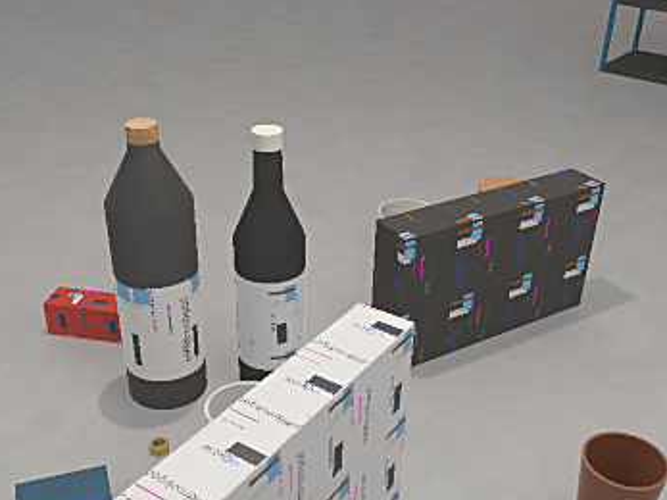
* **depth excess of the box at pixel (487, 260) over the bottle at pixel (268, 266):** 12.9 cm
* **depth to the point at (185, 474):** 49.4 cm
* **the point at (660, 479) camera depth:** 67.7 cm
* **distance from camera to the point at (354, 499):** 64.9 cm
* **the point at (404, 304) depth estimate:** 91.8 cm
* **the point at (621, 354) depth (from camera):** 100.5 cm
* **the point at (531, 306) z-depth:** 104.8 cm
